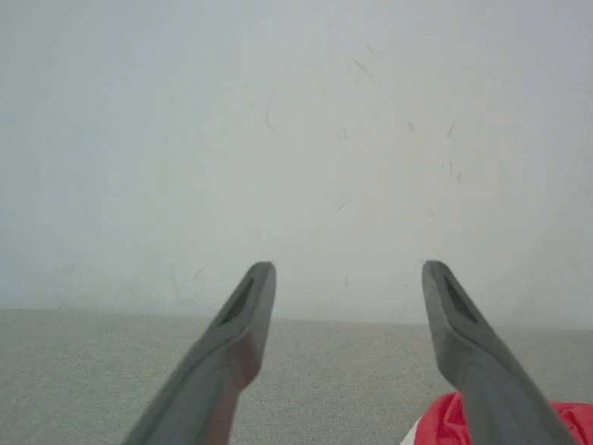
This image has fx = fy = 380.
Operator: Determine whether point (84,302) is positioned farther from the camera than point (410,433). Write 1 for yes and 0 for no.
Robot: 1
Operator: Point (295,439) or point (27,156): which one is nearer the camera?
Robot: Point (295,439)
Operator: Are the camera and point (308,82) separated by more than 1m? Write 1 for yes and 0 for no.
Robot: 0
